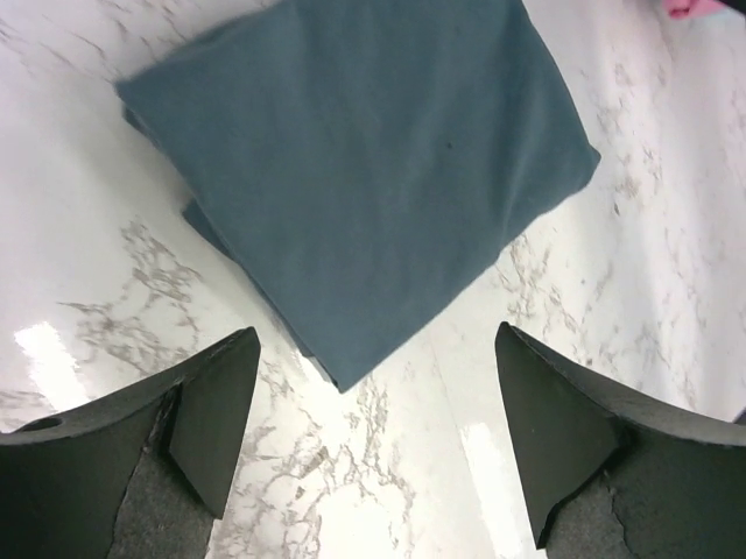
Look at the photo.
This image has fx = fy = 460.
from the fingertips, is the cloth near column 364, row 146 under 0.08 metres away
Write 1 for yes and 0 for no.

0

